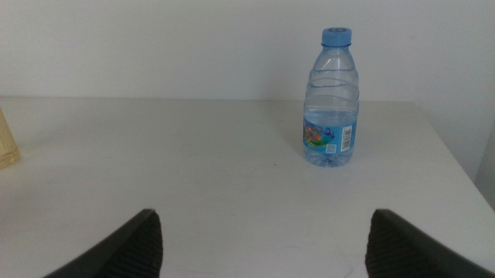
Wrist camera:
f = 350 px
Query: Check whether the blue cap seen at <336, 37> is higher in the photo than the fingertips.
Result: Yes.
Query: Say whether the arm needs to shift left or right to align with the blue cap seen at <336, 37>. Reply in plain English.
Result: Relative to my fingers, the blue cap seen at <336, 37> is on my right.
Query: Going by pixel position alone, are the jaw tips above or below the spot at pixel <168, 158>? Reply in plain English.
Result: The jaw tips appear below the spot at pixel <168, 158> in the picture.
